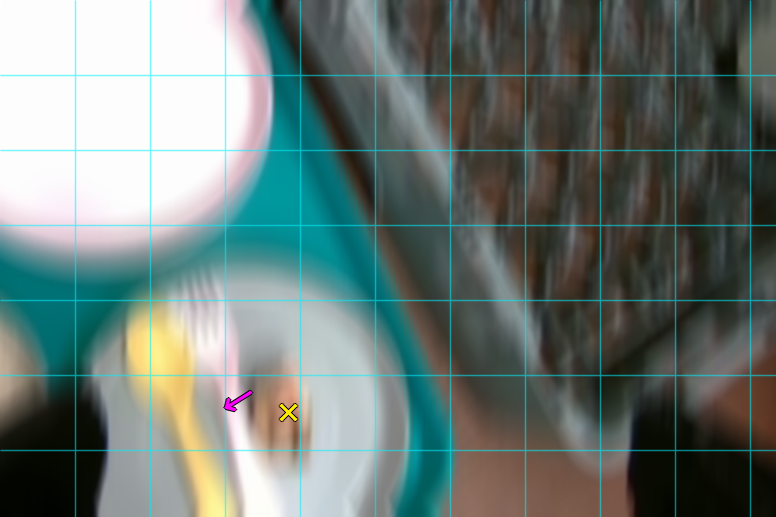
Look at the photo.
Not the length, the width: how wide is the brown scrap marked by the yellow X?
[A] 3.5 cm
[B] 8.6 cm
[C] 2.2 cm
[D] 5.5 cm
[A]
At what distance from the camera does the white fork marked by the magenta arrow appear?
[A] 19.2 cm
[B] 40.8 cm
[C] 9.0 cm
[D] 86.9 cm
[B]
